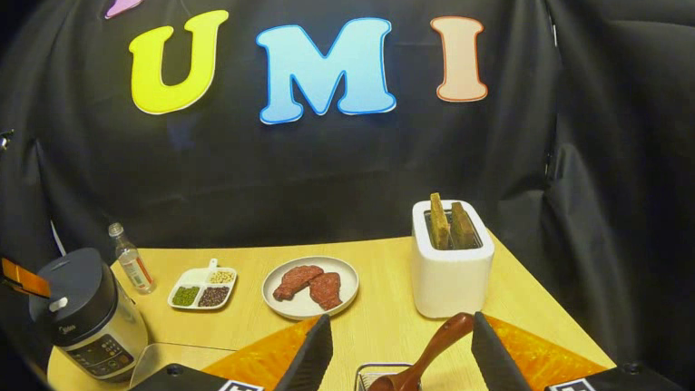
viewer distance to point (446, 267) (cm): 40
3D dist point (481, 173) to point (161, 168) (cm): 95
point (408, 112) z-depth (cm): 74
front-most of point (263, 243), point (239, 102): point (239, 102)
